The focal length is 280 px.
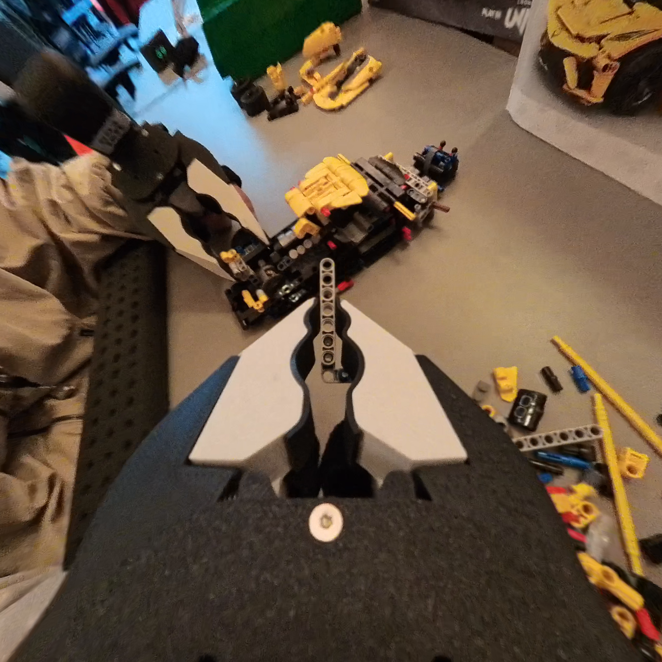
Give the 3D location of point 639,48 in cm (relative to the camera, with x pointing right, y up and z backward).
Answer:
(19.6, 17.9, -17.6)

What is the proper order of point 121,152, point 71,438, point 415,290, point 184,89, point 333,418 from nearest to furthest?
1. point 333,418
2. point 415,290
3. point 121,152
4. point 71,438
5. point 184,89

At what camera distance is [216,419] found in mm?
73

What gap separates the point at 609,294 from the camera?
0.19 meters

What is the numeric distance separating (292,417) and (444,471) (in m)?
0.04

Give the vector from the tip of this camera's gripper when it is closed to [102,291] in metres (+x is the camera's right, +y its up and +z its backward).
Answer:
(-0.304, 0.037, -0.219)

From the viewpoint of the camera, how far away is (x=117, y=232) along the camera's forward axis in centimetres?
37.2

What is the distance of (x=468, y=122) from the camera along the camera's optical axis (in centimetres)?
30.0

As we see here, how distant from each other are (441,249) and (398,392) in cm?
20.7

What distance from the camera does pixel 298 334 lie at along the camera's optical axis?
0.10 meters

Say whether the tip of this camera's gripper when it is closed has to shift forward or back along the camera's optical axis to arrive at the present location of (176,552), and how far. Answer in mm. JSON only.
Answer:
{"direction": "back", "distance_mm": 106}

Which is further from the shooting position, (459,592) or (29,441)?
(29,441)

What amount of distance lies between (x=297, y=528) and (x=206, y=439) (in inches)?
1.28

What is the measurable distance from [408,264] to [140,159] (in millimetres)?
269

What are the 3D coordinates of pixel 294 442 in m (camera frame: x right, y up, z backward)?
(-0.009, -0.028, -0.070)

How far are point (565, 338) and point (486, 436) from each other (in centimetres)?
17.1

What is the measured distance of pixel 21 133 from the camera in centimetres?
244.9

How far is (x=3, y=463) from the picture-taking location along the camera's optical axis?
0.34m

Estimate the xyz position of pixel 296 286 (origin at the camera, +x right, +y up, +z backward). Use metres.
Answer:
(-0.031, 0.040, -0.253)

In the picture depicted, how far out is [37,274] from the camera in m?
0.38

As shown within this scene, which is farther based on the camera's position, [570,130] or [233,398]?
[570,130]

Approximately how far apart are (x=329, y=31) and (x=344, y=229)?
41.8 centimetres

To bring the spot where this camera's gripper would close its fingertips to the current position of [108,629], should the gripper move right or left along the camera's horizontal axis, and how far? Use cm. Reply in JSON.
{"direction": "left", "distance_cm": 3.0}

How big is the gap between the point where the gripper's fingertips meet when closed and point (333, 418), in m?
0.11

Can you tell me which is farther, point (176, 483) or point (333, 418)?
point (333, 418)

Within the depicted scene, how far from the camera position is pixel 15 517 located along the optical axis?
301 millimetres

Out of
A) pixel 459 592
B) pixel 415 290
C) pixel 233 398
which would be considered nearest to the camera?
pixel 459 592
